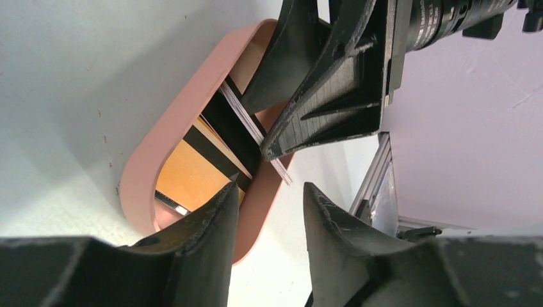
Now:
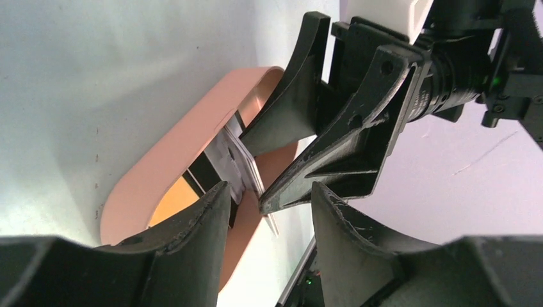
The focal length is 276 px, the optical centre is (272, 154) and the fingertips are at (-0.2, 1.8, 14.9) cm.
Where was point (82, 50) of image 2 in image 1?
[68, 37]
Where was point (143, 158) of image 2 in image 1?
[148, 133]
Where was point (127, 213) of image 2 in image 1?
[137, 184]
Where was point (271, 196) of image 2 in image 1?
[269, 141]
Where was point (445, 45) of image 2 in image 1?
out of view
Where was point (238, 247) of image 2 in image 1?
[260, 211]
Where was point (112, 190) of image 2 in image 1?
[125, 167]
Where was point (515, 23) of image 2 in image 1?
out of view
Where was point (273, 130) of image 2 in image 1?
[276, 80]
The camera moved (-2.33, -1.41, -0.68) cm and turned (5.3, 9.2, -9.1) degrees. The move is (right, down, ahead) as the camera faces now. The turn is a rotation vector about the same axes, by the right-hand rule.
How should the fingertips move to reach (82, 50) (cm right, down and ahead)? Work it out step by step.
Match in image 1: (68, 37)
Lens distortion: small
Without the rotation = (68, 37) rotated by (-5.3, -9.2, 9.1) degrees = (24, 15)
Shift in x = 24 - 82 = -58 px
Pixels from centre = 24 - 272 = -248 px
Depth = (focal length · move right - pixels from centre · move ahead) / shift = (276 · (-2.33) - (-248) · (-0.68)) / (-58) = (-643.08 - 168.64) / (-58) = -811.72 / (-58) = 14.0 cm
Right of the camera ≈ -9.8 cm
Down from the camera ≈ -5.4 cm
Offset = (right, down, depth) - fingertips = (-9.8, -5.4, 14.0) - (-0.2, 1.8, 14.9) = (-9.6, -7.2, -0.9) cm
Between the fingers? no
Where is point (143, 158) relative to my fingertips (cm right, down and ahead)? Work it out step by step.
Match in image 1: (148, 133)
Lens distortion: small
Without the rotation = (148, 133) rotated by (-5.3, -9.2, 9.1) degrees = (95, 133)
Shift in x = 95 - 143 = -48 px
Pixels from centre = 95 - 272 = -177 px
Depth = (focal length · move right - pixels from centre · move ahead) / shift = (276 · (-2.33) - (-177) · (-0.68)) / (-48) = (-643.08 - 120.36) / (-48) = -763.44 / (-48) = 15.9 cm
Right of the camera = (x - centre x) · depth / focal length = (143 - 272) · 15.9 / 276 = -7.4 cm
Down from the camera = (y - centre y) · depth / focal length = (158 - 154) · 15.9 / 276 = 0.2 cm
Offset = (right, down, depth) - fingertips = (-7.4, 0.2, 15.9) - (-0.2, 1.8, 14.9) = (-7.2, -1.6, 1.0) cm
Between the fingers? no
